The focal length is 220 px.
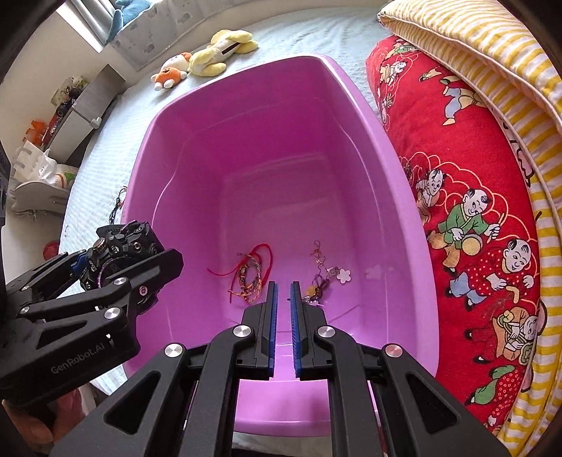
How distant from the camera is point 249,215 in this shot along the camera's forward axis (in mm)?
351

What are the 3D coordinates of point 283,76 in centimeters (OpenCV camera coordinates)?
(0.1, -20.2, 21.1)

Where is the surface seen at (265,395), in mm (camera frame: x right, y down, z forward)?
(-13, 121, 136)

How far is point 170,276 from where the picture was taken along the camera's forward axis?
11.7cm

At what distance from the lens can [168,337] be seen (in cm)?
19.6

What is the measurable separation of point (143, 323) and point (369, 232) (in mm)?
242

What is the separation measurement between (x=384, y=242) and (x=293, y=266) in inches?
6.74

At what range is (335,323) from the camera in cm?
27.3

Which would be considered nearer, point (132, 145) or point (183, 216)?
point (183, 216)

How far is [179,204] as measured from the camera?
0.868ft

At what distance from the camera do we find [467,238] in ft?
0.345

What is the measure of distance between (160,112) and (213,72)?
46.8 cm

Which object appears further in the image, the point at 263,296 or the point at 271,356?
the point at 263,296

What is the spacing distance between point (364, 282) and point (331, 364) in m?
0.207

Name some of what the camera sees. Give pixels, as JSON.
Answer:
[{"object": "charm bracelet", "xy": [323, 278]}]

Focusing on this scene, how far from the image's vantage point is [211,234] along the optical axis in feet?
1.088

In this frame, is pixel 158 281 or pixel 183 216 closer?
pixel 158 281

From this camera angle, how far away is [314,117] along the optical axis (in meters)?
0.271
